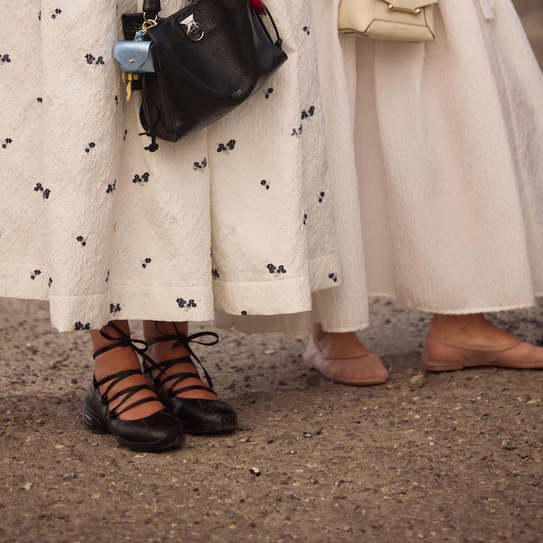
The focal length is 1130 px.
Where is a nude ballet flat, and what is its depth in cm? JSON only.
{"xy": [346, 367], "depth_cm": 235.6}
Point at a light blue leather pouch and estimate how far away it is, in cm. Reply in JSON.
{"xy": [135, 56], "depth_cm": 180.1}
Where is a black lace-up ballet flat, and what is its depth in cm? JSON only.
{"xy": [135, 428], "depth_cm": 196.1}
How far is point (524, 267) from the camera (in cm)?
227.8
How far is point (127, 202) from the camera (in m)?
1.96
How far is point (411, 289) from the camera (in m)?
2.35
